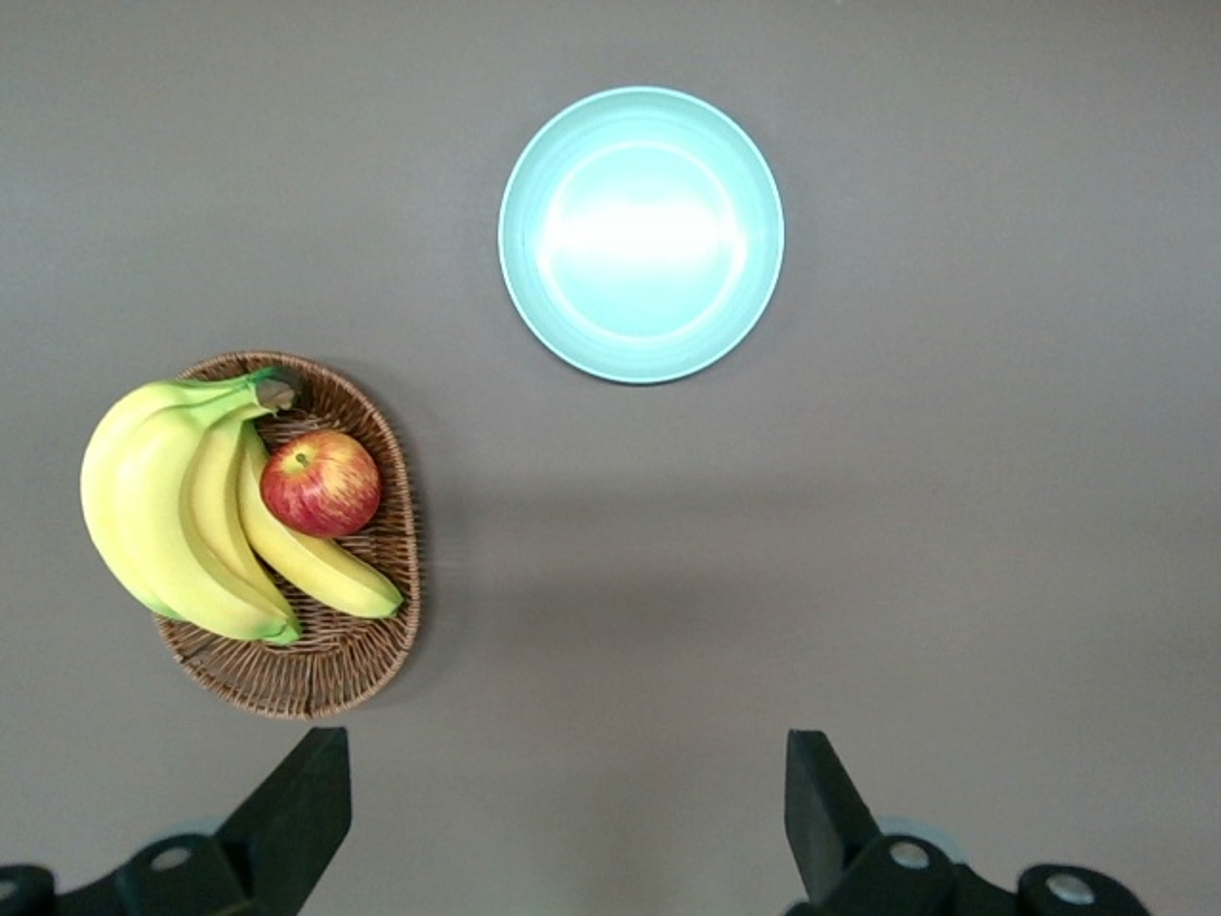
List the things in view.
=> Bananas, apple, wicker basket, plate, gripper fingers
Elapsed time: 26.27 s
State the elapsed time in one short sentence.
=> The elapsed time is 26.27 seconds.
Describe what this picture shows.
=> A wicker basket holding bananas and an apple sits on a grey surface near a pale turquoise plate, with two dark gripper fingers at the bottom edge.
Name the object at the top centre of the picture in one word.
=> Plate
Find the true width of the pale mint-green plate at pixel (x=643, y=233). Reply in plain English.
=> The pale mint-green plate at pixel (x=643, y=233): about 19.9 cm.
